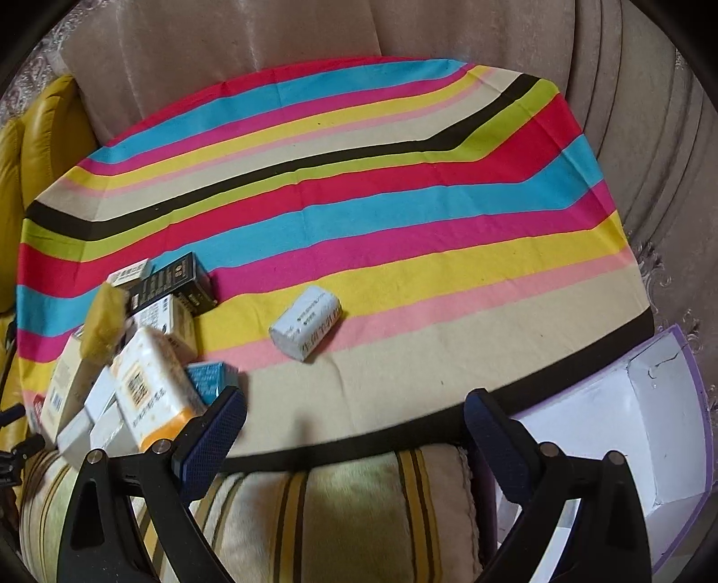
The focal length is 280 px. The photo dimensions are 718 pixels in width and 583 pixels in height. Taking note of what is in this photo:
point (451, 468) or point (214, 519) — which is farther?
point (451, 468)

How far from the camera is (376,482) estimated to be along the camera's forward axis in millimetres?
128

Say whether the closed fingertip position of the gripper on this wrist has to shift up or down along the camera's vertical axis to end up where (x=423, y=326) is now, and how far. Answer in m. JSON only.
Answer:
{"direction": "up", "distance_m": 0.024}

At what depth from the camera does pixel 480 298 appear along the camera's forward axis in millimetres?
202

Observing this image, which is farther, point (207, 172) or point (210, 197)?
point (207, 172)

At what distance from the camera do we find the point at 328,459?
14.8cm

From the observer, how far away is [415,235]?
24.7 centimetres

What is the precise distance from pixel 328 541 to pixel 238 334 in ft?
0.520

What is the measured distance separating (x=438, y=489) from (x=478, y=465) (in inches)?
1.30

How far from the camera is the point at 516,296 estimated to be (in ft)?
0.658

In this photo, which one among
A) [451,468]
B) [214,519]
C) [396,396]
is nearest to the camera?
[214,519]

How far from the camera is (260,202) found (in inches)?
12.07

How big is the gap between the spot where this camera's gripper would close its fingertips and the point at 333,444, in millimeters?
52

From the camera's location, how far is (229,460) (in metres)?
0.148

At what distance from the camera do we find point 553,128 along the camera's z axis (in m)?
0.238

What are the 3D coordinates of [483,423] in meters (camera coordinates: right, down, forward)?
(0.047, 0.041, 0.086)

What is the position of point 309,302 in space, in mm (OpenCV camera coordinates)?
(-29, -4, 177)

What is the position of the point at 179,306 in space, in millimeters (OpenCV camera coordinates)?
(-137, -2, 186)

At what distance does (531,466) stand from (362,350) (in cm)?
13.9

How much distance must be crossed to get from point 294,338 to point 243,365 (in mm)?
56

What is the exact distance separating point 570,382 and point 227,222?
0.372 metres

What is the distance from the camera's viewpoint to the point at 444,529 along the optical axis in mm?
103

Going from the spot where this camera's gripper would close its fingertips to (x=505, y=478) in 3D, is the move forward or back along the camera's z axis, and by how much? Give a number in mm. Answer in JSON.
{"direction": "back", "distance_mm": 65}

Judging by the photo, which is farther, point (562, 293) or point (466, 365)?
point (562, 293)

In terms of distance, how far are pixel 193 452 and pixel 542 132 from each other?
460mm

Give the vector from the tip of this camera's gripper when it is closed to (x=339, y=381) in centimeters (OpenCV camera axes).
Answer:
(-1.0, 1.0, 4.6)

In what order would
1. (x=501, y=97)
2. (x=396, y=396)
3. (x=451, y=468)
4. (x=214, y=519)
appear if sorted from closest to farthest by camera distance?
(x=214, y=519), (x=451, y=468), (x=396, y=396), (x=501, y=97)
